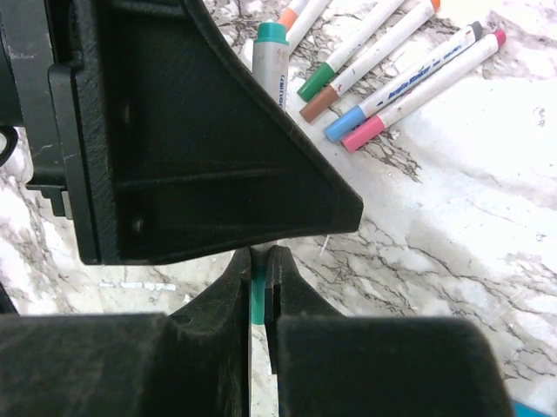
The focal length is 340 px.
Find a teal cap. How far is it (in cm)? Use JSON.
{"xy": [270, 30], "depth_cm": 11.7}
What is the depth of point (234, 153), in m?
0.100
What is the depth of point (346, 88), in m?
0.255
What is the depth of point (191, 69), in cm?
8.5
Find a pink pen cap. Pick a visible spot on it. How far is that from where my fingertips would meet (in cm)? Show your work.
Where the fingertips would meet: pixel (264, 252), depth: about 14.9 cm
Pink pen cap: pixel (374, 126), depth: about 24.1 cm
Ahead = object depth - fingertip depth = 24.1 - 14.9 = 9.2 cm
Right of the fingertips: about 7.4 cm
Down from the fingertips: about -7.7 cm
Straight-line distance = sqrt(ahead^2 + right^2 + down^2) = sqrt(9.2^2 + 7.4^2 + (-7.7)^2) = 14.1 cm
